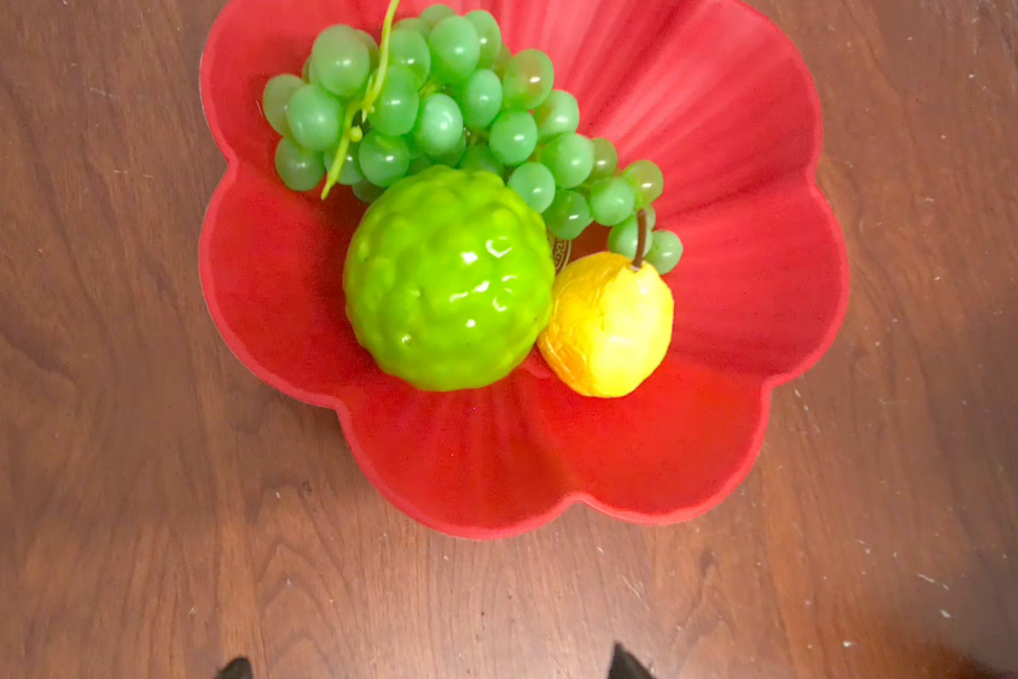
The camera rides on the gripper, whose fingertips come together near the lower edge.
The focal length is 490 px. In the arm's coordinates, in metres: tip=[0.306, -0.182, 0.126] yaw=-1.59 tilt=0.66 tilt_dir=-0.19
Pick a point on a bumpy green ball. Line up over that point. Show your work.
Bumpy green ball: at (447, 271)
Spot straight below the gripper: (394, 576)
Offset right in the picture: about 0.012 m
Offset up in the picture: about 0.097 m
Picture right, in the arm's axes = (cos(yaw), sin(yaw)) = (cos(-1.59), sin(-1.59)) = (-0.019, -1.000)
Picture up, in the arm's axes = (-sin(yaw), cos(yaw)) = (1.000, -0.019)
Move = offset right * picture right + offset up * picture up = 0.012 * (-0.019, -1.000) + 0.097 * (1.000, -0.019) = (0.097, -0.014) m
Goal = tip + move = (0.306, -0.182) + (0.097, -0.014) = (0.403, -0.196) m
Length of the move = sqrt(0.097^2 + (-0.014)^2) = 0.098 m
Lined up to begin with (within 0.02 m)? 0.098 >= 0.02, so no
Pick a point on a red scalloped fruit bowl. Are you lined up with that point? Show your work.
Red scalloped fruit bowl: at (681, 70)
Spot straight below the gripper: (394, 576)
Offset right in the picture: about 0.129 m
Offset up in the picture: about 0.212 m
Picture right, in the arm's axes = (cos(yaw), sin(yaw)) = (cos(-1.59), sin(-1.59)) = (-0.019, -1.000)
Picture up, in the arm's axes = (-sin(yaw), cos(yaw)) = (1.000, -0.019)
Move = offset right * picture right + offset up * picture up = 0.129 * (-0.019, -1.000) + 0.212 * (1.000, -0.019) = (0.210, -0.133) m
Goal = tip + move = (0.306, -0.182) + (0.210, -0.133) = (0.516, -0.315) m
Length of the move = sqrt(0.210^2 + (-0.133)^2) = 0.249 m
Lined up (within 0.02 m)? 0.249 >= 0.02, so no
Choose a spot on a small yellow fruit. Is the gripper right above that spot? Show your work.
Small yellow fruit: at (603, 344)
Spot straight below the gripper: (394, 576)
Offset right in the picture: about 0.076 m
Offset up in the picture: about 0.083 m
Picture right, in the arm's axes = (cos(yaw), sin(yaw)) = (cos(-1.59), sin(-1.59)) = (-0.019, -1.000)
Picture up, in the arm's axes = (-sin(yaw), cos(yaw)) = (1.000, -0.019)
Move = offset right * picture right + offset up * picture up = 0.076 * (-0.019, -1.000) + 0.083 * (1.000, -0.019) = (0.082, -0.078) m
Goal = tip + move = (0.306, -0.182) + (0.082, -0.078) = (0.388, -0.260) m
Length of the move = sqrt(0.082^2 + (-0.078)^2) = 0.113 m
Lined up (within 0.02 m)? 0.113 >= 0.02, so no
